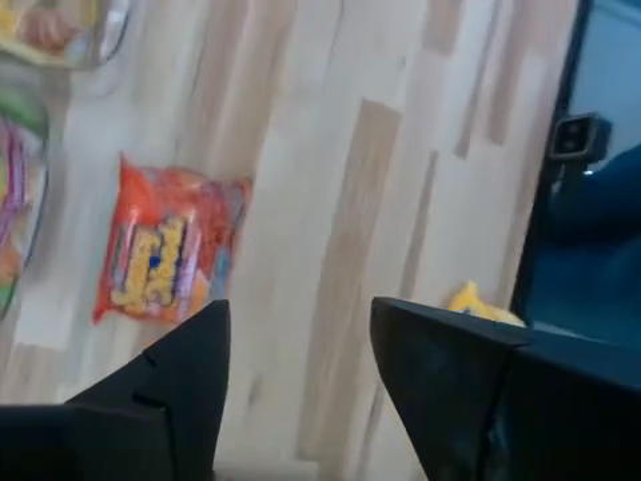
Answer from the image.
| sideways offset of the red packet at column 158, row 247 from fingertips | Left 9.6 cm |
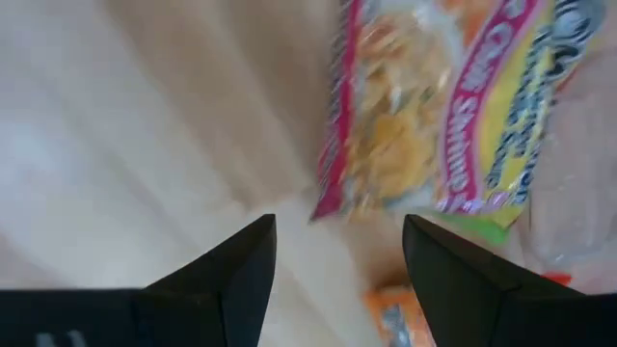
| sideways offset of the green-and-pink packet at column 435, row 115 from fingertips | Right 4.0 cm |
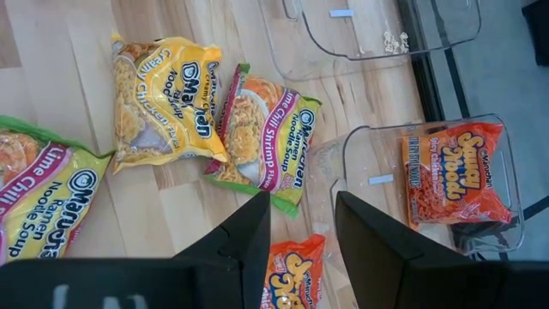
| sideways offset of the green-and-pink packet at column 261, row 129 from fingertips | Left 3.1 cm |
